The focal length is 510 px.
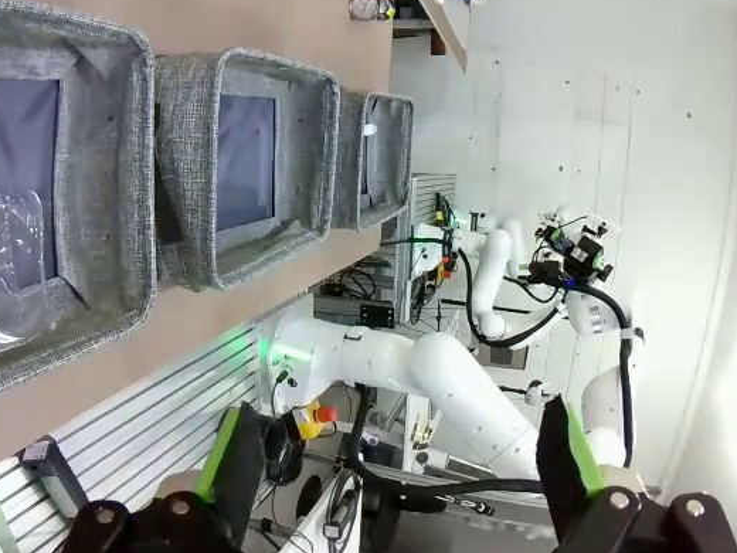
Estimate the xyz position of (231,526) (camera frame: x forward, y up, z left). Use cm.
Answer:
(10.6, -5.7, 3.1)

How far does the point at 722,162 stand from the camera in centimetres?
290.5

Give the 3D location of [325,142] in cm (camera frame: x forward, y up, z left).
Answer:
(66.2, 17.6, 5.7)

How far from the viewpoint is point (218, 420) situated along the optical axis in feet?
2.874

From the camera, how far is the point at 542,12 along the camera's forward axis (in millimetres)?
3115

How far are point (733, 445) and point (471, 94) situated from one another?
2.958 meters

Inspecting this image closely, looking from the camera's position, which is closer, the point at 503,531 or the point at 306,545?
the point at 306,545

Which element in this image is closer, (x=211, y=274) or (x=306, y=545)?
(x=211, y=274)

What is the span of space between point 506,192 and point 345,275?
1.558 meters

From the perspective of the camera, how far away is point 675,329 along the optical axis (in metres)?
3.335

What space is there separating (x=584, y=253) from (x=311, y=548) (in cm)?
88.0

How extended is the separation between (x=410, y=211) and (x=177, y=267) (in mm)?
1579

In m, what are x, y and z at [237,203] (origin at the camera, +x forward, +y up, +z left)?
(0.594, 0.087, 0.155)

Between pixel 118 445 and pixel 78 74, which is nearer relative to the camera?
pixel 78 74

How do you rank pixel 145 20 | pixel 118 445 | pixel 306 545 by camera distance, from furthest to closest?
1. pixel 306 545
2. pixel 118 445
3. pixel 145 20

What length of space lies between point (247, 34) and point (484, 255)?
156.1 centimetres

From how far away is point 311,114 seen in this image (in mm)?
659

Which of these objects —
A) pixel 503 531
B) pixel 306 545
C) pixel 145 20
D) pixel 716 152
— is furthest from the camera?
pixel 503 531

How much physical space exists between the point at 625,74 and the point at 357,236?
2.983 m

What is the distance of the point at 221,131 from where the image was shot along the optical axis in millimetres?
542

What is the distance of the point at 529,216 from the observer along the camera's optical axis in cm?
354.5

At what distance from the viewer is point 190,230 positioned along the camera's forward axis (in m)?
0.433

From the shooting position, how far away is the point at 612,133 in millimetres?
3178
